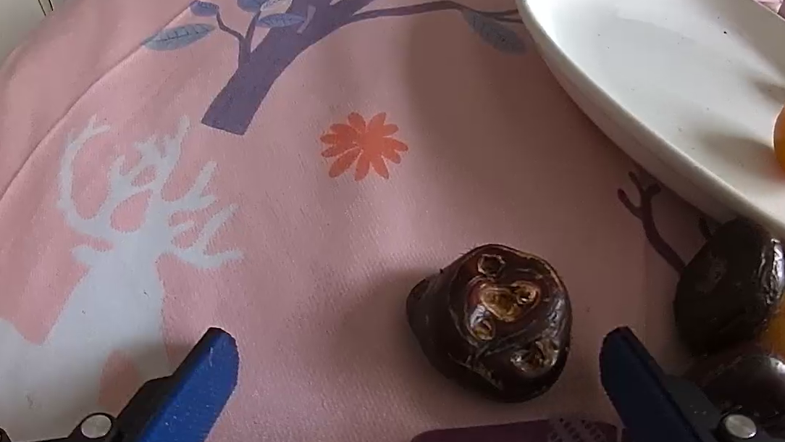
Please work out how wide the dark wrinkled fruit seen at (491,322) is. (Unit: mm) Answer: 40 mm
